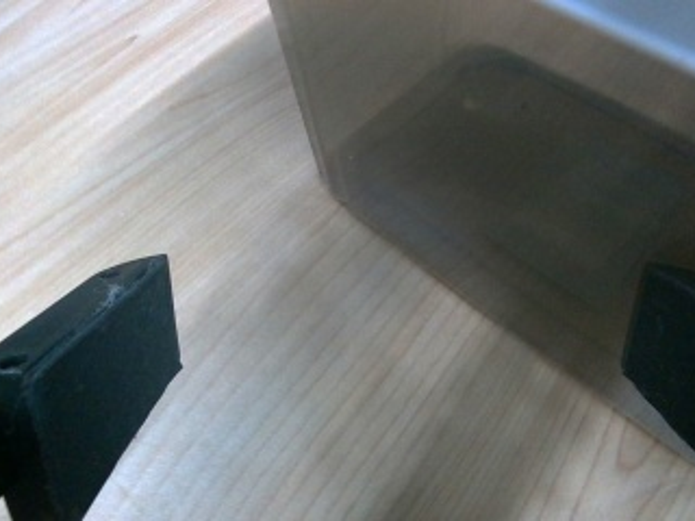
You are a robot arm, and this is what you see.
Q1. State how much farther from the camera the surface at 326,200 is than the surface at 61,467. (Unit: centimeters)
A1. 13.1cm

Q2. Please report the distance between the lens and the box wall located at 548,218. (Unit: centimeters)
A2. 9.7cm

Q3. Tell me if the surface at 283,118 is beyond 31cm from the camera. Return a boolean.
A3. False

Q4. How far away from the viewer does the surface at 583,53 sit, in centimeters?
A4. 6.9cm

Q5. When you look at this photo, can you tell me which of the two, the surface at 148,24 or the surface at 313,472, is positioned farther away from the camera that took it?
A5. The surface at 148,24

Q6. How far does the camera sit from the surface at 394,92, in centimeters?
A6. 10.6cm

